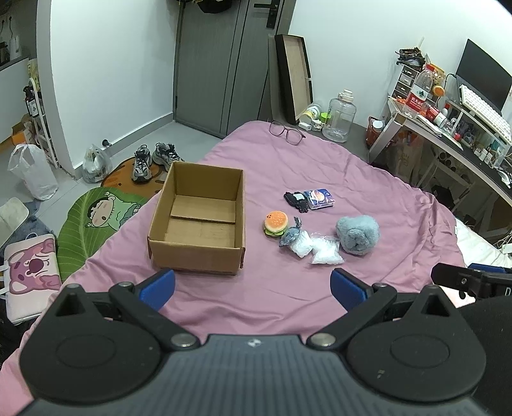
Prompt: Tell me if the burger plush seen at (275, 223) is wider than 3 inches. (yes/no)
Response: no

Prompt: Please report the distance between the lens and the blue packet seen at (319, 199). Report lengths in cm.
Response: Roughly 59.9 centimeters from the viewpoint.

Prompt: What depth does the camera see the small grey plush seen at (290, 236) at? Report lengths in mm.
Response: I'd say 471 millimeters.

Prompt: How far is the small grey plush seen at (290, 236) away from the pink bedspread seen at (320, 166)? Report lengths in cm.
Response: I'd say 34.5 centimeters.

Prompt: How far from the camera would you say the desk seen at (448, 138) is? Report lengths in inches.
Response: Around 26.7 inches.

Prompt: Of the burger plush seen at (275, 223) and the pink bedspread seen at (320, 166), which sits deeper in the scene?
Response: It's the pink bedspread.

